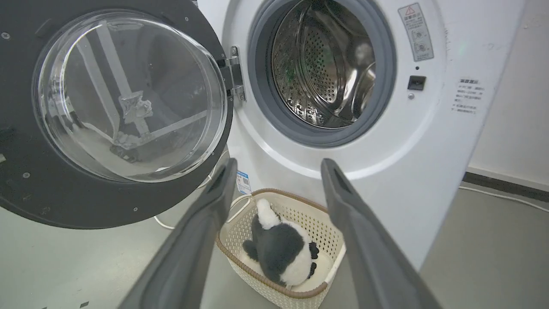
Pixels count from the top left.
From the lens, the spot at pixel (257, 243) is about 570 millimetres away.
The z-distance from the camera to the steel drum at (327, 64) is 753 millimetres.
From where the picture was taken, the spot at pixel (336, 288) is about 525 millimetres away.
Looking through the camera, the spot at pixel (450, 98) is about 292 millimetres away.
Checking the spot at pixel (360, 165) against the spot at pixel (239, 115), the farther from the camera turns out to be the spot at pixel (239, 115).
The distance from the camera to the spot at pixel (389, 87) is 355 millimetres.
